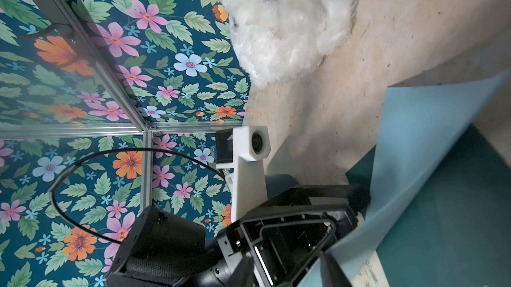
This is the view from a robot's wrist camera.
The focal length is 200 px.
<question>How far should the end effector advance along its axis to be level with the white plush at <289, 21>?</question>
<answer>Approximately 146 millimetres.</answer>
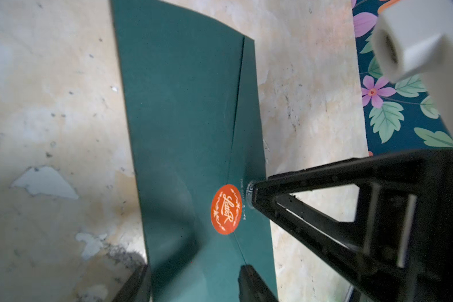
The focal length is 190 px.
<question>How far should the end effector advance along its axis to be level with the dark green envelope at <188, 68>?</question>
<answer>Approximately 56 millimetres.</answer>
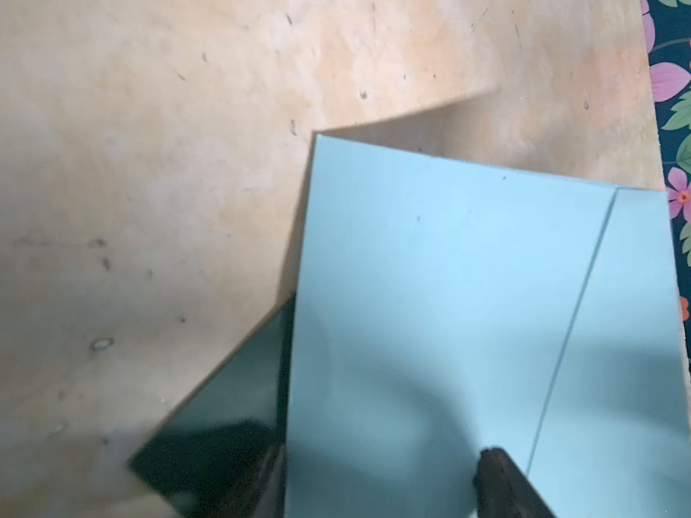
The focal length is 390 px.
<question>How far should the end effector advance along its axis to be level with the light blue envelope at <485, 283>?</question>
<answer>Approximately 21 millimetres.</answer>
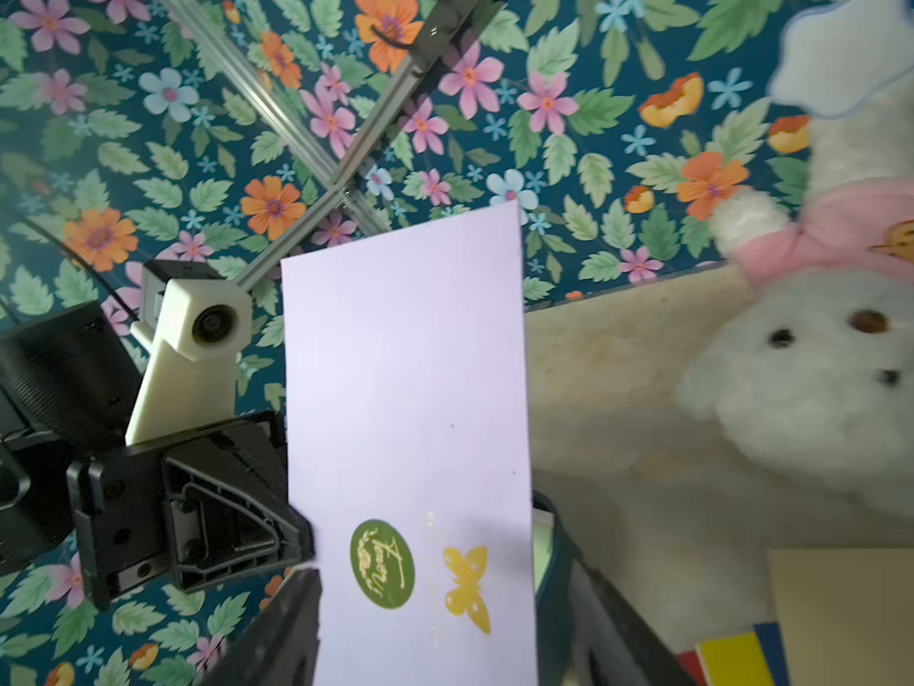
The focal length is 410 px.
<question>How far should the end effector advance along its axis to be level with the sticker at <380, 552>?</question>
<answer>Approximately 36 millimetres.</answer>
